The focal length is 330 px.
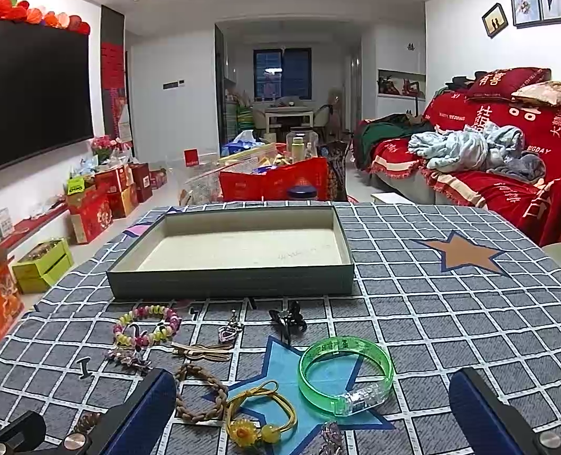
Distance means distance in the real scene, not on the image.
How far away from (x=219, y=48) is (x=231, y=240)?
5.197 metres

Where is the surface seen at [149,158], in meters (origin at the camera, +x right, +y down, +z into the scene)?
(-2.100, -1.161, 4.868)

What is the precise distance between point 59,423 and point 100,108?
12.100 feet

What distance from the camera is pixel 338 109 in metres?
5.835

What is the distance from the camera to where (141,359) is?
0.848 feet

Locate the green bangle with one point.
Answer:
[346,376]

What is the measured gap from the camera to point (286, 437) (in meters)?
0.183

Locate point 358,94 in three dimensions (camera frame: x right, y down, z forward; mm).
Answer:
(1291, -2373, 5234)

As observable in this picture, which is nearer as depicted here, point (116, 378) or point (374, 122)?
point (116, 378)

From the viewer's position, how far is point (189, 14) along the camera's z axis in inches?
160.98

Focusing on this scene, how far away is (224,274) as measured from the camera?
0.339 metres

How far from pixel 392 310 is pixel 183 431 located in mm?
230

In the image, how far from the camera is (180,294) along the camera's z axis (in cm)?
35.2

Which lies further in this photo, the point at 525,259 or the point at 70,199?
the point at 70,199

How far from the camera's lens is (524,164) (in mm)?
1348

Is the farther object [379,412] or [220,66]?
[220,66]

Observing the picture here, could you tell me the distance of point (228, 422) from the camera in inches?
7.55

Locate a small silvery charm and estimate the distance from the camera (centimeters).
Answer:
(328, 442), 17.6 centimeters

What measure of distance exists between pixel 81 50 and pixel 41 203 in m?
1.542
